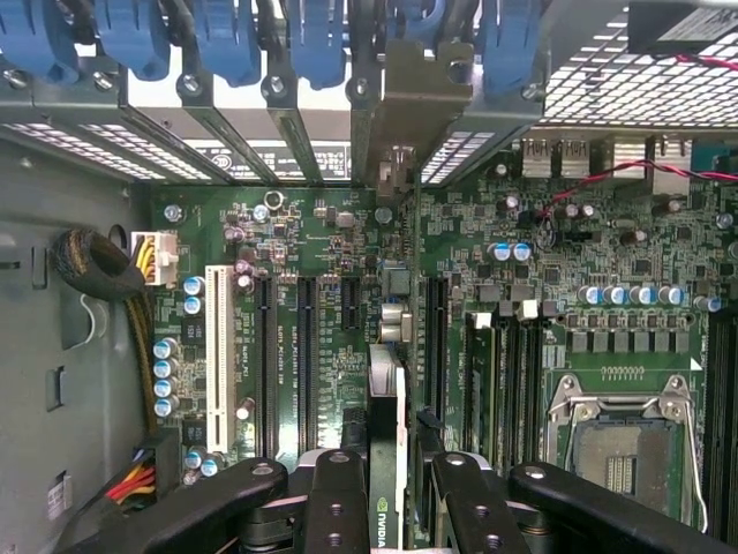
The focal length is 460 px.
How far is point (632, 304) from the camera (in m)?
0.225
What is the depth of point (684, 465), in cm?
22.8
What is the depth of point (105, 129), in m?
0.126
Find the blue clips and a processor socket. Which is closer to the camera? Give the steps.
Blue clips: pixel (317, 35), depth ≈ 9.5 cm
Processor socket: pixel (623, 444), depth ≈ 22.6 cm
Depths: 9.5 < 22.6
Closer to the camera: blue clips
